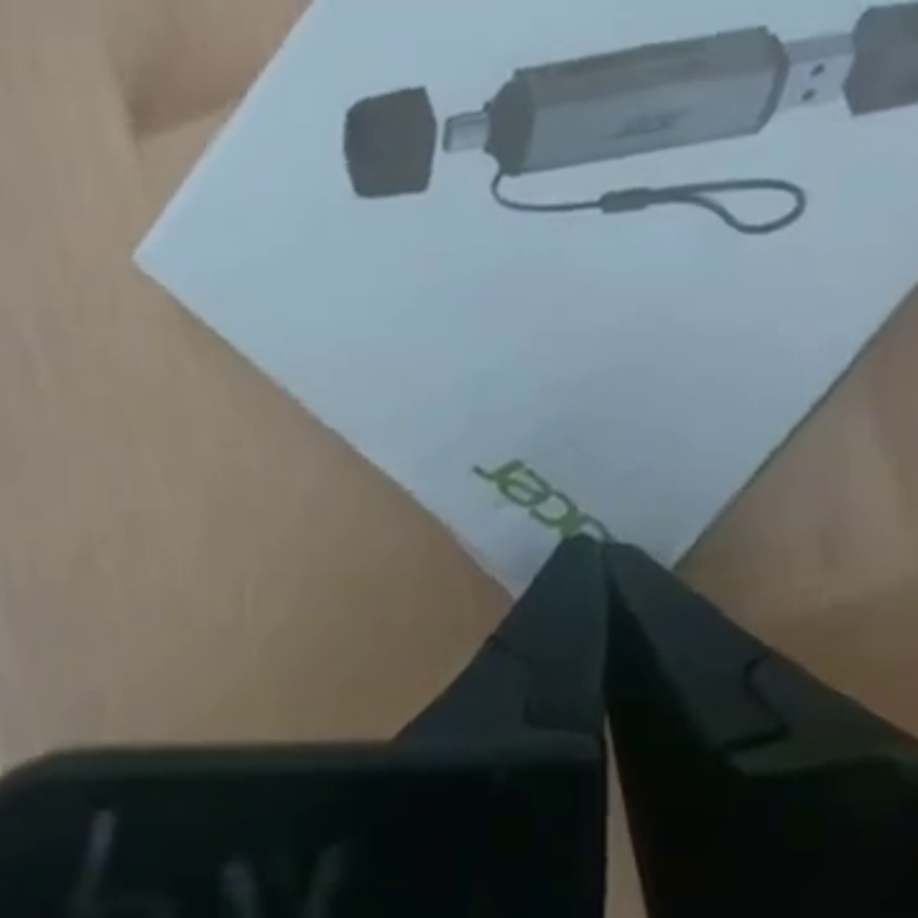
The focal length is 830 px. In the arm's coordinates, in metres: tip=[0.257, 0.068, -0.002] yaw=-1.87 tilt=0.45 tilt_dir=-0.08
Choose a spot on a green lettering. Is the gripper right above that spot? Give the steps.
Green lettering: at (539, 490)
Where the gripper would land: (611, 591)
Gap right in the image ≈ -0.009 m
Gap up in the image ≈ 0.014 m
Image right, in the arm's axes = (cos(yaw), sin(yaw)) = (cos(-1.87), sin(-1.87)) = (-0.295, -0.956)
Image up, in the arm's axes = (-sin(yaw), cos(yaw)) = (0.956, -0.295)
Move = gap right · image right + gap up · image up = -0.009 · (-0.295, -0.956) + 0.014 · (0.956, -0.295) = (0.016, 0.004) m
Goal = tip + move = (0.257, 0.068) + (0.016, 0.004) = (0.273, 0.072) m
Length of the move = √(0.016² + 0.004²) = 0.016 m
Lined up (within 0.02 m)? 0.016 < 0.02, so yes
